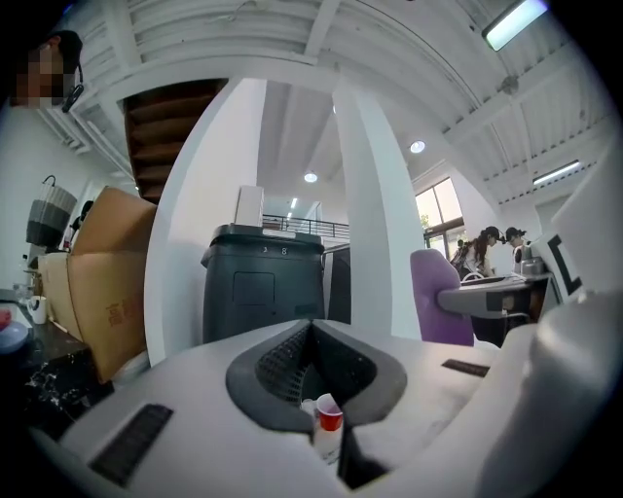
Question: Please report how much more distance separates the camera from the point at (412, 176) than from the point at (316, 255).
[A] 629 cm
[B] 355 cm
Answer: B

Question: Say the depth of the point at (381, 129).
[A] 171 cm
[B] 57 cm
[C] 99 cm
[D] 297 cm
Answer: B

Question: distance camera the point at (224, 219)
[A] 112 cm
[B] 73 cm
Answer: A

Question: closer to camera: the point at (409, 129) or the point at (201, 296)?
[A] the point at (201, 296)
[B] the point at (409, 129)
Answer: A

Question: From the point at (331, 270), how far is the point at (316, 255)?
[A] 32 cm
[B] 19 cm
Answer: A

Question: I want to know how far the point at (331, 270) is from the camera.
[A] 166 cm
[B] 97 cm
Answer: B

